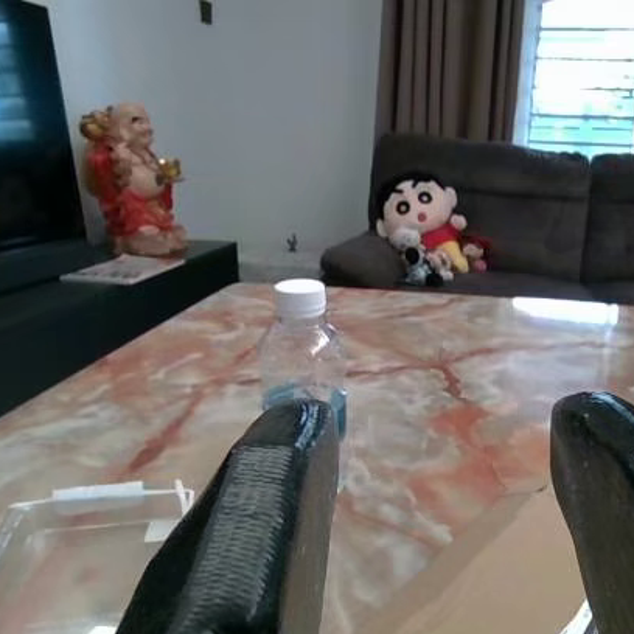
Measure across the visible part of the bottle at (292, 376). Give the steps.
Actual size ≈ 4.9 cm
Endpoints: (262, 378), (344, 374)
Size in pixels = √((344 - 262)² + (378 - 374)²) = 82 px
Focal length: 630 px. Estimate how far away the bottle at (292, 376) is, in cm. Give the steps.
Depth = focal length · actual size / size in pixels = 630 · 4.9 / 82 = 37.6 cm
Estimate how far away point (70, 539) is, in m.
0.35
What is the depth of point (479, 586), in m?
0.31
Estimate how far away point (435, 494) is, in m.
0.41
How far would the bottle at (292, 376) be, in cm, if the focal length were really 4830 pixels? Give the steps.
Depth = focal length · actual size / size in pixels = 4830 · 4.9 / 82 = 288.6 cm
